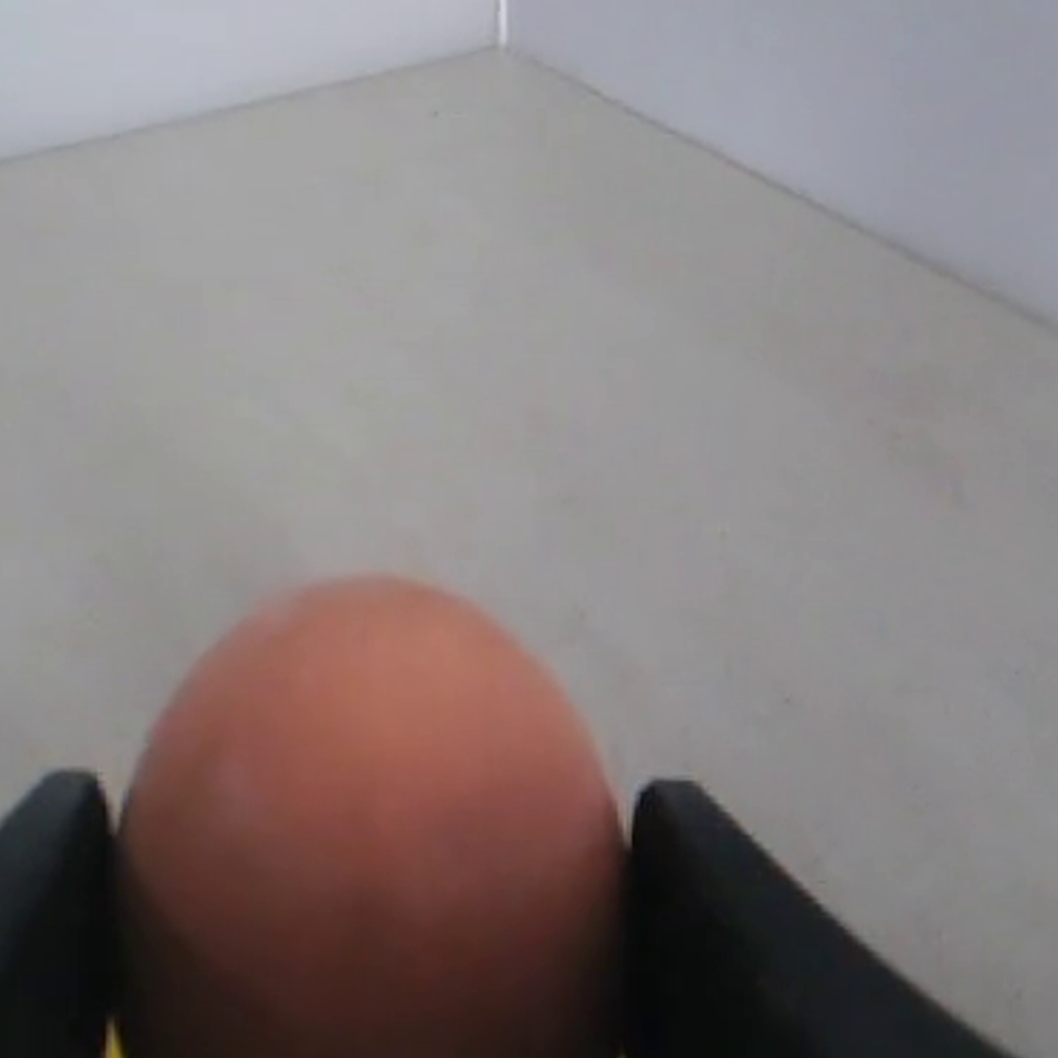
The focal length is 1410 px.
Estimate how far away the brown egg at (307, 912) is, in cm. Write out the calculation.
True size ≈ 3.7 cm
Endpoints: (121, 912), (619, 912)
Size in pixels = 619 - 121 = 498 px
Depth = focal length × true size / size in pixels = 1410 × 3.7 / 498 = 10.5 cm
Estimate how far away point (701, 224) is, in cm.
58.6
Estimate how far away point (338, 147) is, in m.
0.68
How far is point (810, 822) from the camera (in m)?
0.33
